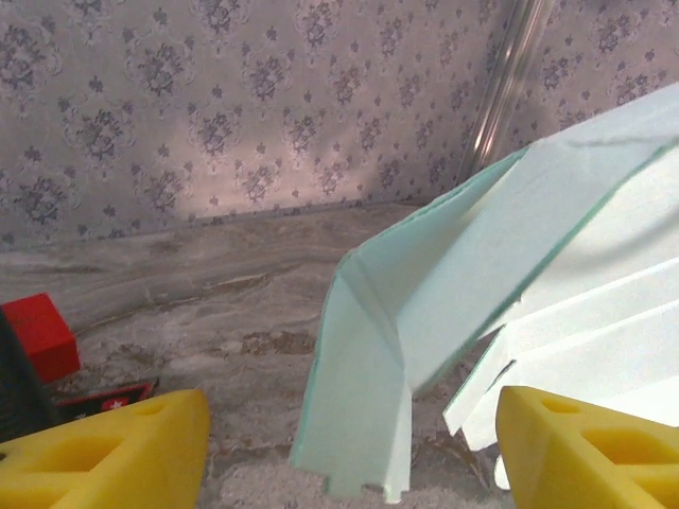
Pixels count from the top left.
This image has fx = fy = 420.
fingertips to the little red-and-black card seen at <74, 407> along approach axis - 12 centimeters.
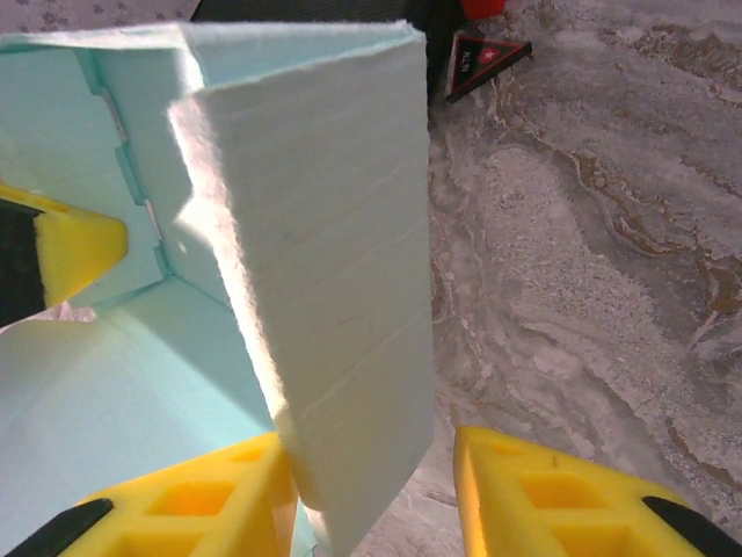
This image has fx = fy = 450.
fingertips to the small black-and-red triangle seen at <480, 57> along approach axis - 31 centimeters.
